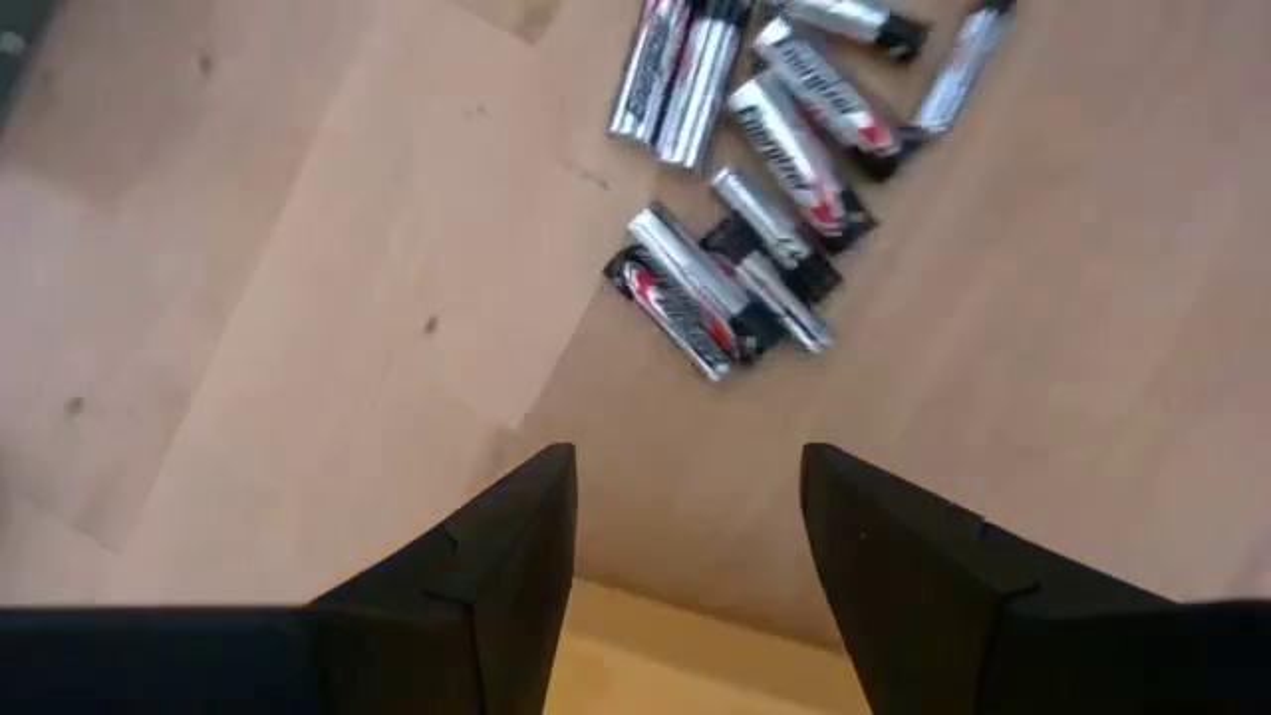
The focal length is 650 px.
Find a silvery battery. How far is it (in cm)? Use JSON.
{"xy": [638, 122], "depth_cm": 16.5}
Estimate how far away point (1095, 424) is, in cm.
17.0
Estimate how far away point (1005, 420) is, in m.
0.17
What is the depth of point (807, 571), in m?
0.18
